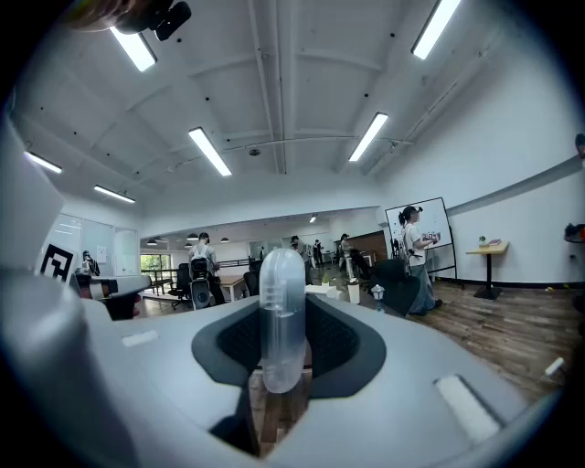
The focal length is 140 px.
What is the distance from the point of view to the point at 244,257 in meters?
5.578

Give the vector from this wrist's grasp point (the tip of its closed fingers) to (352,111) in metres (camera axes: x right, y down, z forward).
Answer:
(1.065, -2.180, 1.799)

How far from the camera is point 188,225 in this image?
344.2 centimetres

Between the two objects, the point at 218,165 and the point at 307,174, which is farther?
the point at 307,174

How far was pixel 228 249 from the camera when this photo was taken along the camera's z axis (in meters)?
5.600

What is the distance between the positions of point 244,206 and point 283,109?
2.488 m

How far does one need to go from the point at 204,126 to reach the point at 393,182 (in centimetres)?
450.6

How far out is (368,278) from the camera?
2794mm

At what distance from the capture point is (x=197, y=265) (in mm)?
1780

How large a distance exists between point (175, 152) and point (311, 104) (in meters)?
3.030

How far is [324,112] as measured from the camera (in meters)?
1.993

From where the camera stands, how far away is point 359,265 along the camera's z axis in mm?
2965

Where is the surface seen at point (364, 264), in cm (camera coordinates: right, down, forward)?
(159.1, 78.8, 284.5)

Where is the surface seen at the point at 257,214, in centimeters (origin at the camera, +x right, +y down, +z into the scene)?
(-94.8, -40.1, 354.9)

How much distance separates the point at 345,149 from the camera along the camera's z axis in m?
2.949

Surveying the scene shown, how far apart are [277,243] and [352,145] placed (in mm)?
4398

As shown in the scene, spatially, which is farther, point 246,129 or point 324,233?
point 324,233

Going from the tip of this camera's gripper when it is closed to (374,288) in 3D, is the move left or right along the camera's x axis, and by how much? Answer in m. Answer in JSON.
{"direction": "right", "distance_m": 0.476}

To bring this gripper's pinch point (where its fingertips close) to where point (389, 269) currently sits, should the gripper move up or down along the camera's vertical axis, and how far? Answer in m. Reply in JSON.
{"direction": "down", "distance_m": 0.279}

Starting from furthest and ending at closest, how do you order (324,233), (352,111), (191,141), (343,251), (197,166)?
(324,233) → (343,251) → (197,166) → (191,141) → (352,111)

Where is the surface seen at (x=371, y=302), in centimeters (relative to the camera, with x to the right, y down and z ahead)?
(57.3, 53.3, 86.3)

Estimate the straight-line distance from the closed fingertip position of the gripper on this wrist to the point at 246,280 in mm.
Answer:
1914

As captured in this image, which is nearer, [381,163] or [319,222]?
[381,163]

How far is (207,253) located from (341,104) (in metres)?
3.356

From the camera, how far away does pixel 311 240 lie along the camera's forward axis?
5.789 metres

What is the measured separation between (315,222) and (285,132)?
13.315 ft

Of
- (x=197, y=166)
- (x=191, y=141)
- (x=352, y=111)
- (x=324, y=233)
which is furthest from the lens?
(x=324, y=233)
